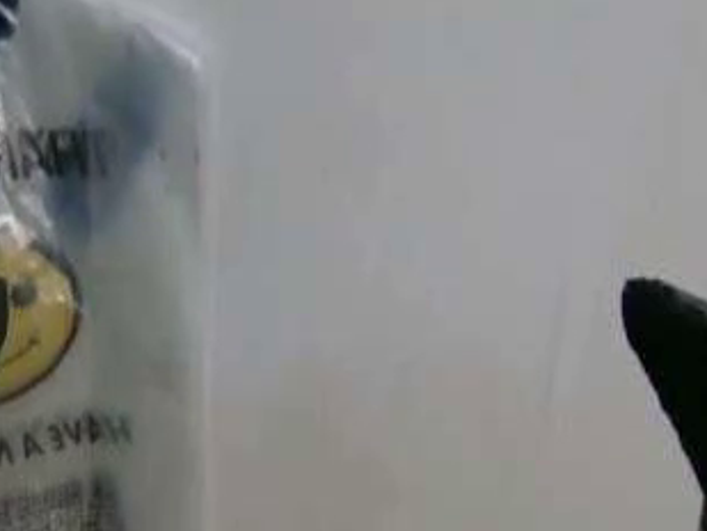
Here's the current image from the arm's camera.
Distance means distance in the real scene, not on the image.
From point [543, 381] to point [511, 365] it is 2.5 centimeters.
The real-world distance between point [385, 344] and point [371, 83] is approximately 13.6 centimeters.
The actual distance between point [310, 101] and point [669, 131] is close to 24.1 centimeters.
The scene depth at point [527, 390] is 55.1 centimeters.
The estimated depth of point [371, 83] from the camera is 50.2 centimeters.
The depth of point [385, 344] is 53.2 centimeters.
